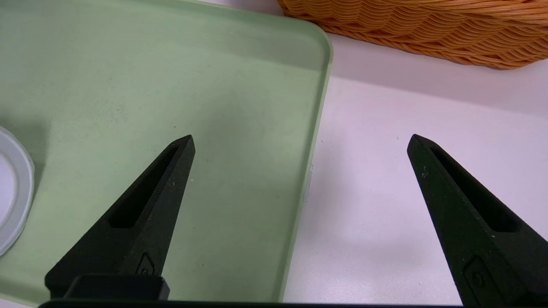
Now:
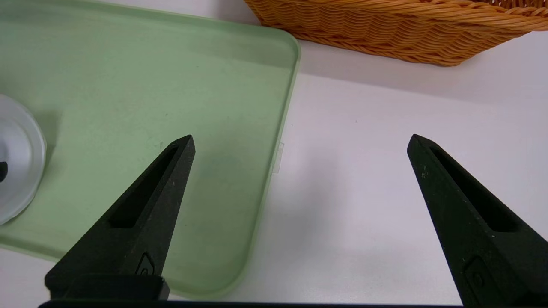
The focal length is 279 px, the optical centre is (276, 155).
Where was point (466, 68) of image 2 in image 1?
[526, 71]
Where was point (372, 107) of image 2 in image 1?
[416, 120]
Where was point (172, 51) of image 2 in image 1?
[178, 46]
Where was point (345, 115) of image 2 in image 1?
[385, 129]
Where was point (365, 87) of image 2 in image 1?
[408, 95]
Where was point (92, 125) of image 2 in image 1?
[87, 139]
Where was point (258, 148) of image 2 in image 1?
[284, 170]
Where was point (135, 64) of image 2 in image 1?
[134, 62]
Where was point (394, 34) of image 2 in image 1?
[451, 34]
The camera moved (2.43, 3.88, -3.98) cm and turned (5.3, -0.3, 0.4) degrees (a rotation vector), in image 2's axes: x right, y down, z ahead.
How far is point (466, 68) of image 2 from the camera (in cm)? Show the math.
In image 1: (526, 71)
Lens distortion: small
Without the rotation = (526, 71) rotated by (-5.3, 0.3, -0.4) degrees = (522, 96)
Parallax in x = 522 - 466 = 56 px
Pixels from centre = 522 - 276 = 246 px
Depth = (focal length * move right - pixels from centre * move ahead) / parallax = (279 * 2.43 - 246 * (-3.98)) / 56 = (677.97 - (-979.08)) / 56 = 1657.05 / 56 = 29.6 cm
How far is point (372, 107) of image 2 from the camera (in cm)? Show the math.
In image 1: (416, 120)
Lens distortion: small
Without the rotation = (416, 120) rotated by (-5.3, 0.3, -0.4) degrees = (417, 145)
Parallax in x = 417 - 372 = 45 px
Pixels from centre = 417 - 276 = 141 px
Depth = (focal length * move right - pixels from centre * move ahead) / parallax = (279 * 2.43 - 141 * (-3.98)) / 45 = (677.97 - (-561.18)) / 45 = 1239.15 / 45 = 27.5 cm
